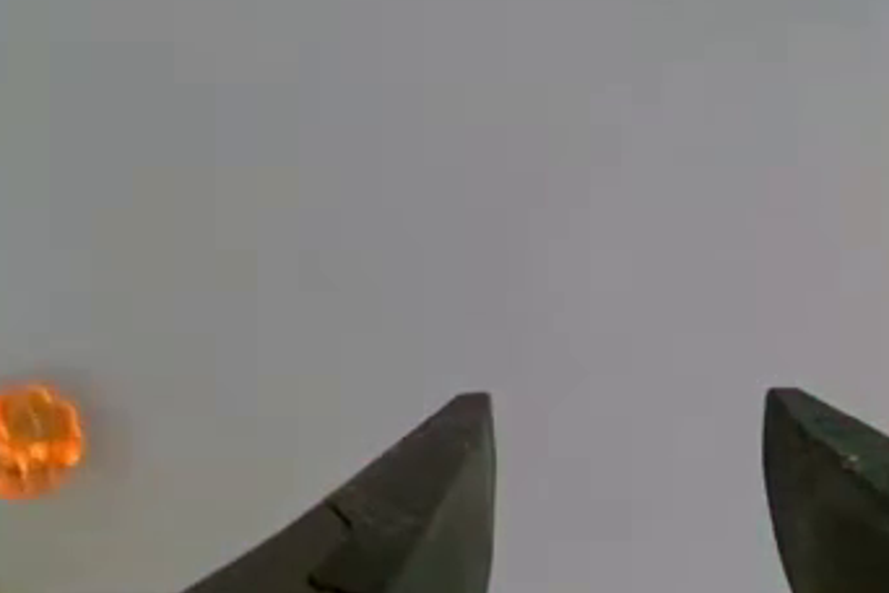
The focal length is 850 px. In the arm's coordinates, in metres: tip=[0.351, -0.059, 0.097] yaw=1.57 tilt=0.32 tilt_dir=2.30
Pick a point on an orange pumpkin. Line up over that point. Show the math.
Orange pumpkin: pixel (24, 438)
Spot straight below the gripper: (489, 316)
Error right in the image ≈ -0.102 m
Error up in the image ≈ -0.021 m
Image right, in the arm's axes = (cos(yaw), sin(yaw)) = (cos(1.57), sin(1.57)) = (0.001, 1.000)
Image up, in the arm's axes = (-sin(yaw), cos(yaw)) = (-1.000, 0.001)
Move = error right × image right + error up × image up = -0.102 × (0.001, 1.000) + (-0.021) × (-1.000, 0.001) = (0.021, -0.102) m
New position = tip + move = (0.351, -0.059) + (0.021, -0.102) = (0.372, -0.161) m
Distance to move = √(0.021² + (-0.102)²) = 0.104 m
Lined up already (within 0.02 m)? 0.104 ≥ 0.02, so no
